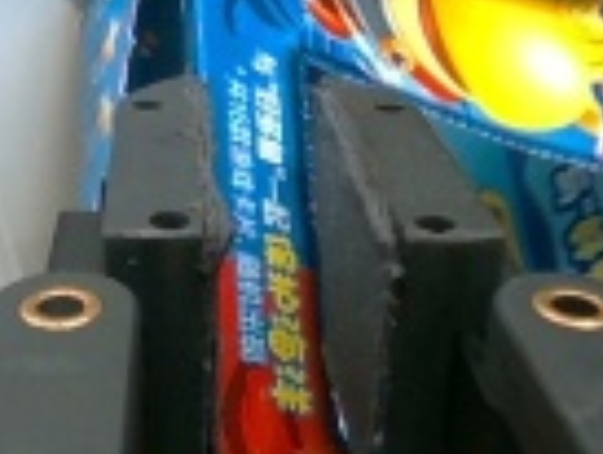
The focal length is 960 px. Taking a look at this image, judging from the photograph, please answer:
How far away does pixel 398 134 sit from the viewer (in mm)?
100

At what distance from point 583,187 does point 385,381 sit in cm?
10.0

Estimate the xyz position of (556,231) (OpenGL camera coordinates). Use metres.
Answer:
(0.044, -0.001, -0.172)

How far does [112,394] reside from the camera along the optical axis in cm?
6.5

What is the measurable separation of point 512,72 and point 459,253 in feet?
0.343

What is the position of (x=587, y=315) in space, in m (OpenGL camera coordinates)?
(0.023, -0.007, -0.081)

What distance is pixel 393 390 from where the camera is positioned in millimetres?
86

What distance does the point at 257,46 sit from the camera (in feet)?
0.444

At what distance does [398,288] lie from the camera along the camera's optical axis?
0.083 meters

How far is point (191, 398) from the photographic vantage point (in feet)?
0.279

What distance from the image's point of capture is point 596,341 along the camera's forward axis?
7.5 centimetres

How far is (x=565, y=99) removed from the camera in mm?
183

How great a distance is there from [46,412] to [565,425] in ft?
0.114

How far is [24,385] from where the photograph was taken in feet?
0.213

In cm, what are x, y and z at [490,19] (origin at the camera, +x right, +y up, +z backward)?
(3.5, 3.9, -18.4)
